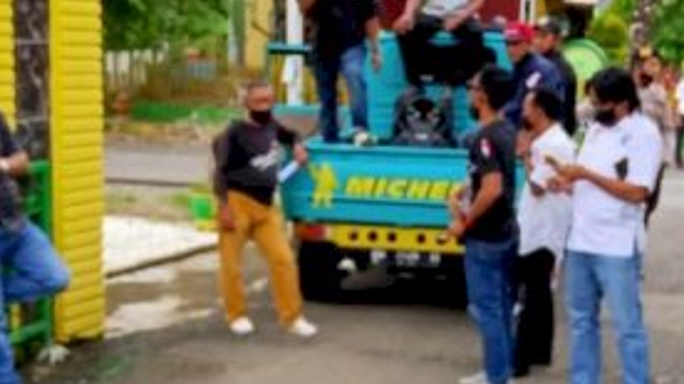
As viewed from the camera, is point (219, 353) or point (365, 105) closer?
point (219, 353)

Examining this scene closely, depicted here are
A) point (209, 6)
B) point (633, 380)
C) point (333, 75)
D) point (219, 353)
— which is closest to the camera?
point (633, 380)

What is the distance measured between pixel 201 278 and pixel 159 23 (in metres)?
15.5

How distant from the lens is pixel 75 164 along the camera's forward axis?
869 cm

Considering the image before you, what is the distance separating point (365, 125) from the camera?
1091 cm

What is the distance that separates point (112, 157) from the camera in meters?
22.1

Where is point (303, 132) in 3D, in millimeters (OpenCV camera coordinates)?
(-306, -473, 11214)

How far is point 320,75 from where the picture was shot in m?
10.9

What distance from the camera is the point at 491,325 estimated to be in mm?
7591

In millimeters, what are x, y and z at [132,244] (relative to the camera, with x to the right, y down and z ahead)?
(-1954, 489, 13072)

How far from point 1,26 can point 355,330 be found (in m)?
3.20

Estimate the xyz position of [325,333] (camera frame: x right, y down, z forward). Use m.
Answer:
(-0.11, 0.97, 9.50)

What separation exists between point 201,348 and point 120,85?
810 inches

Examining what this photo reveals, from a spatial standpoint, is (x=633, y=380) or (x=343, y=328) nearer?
(x=633, y=380)

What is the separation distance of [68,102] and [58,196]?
1.90ft

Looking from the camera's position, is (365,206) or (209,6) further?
(209,6)

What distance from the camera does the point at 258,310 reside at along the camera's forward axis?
10.3m

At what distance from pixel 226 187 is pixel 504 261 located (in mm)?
2399

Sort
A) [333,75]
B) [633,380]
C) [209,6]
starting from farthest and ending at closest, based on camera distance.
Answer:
[209,6]
[333,75]
[633,380]

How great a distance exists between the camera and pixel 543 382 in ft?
26.7

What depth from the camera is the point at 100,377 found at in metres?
8.14

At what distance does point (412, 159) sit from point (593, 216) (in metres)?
3.13

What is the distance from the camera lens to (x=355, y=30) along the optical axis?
10.8m
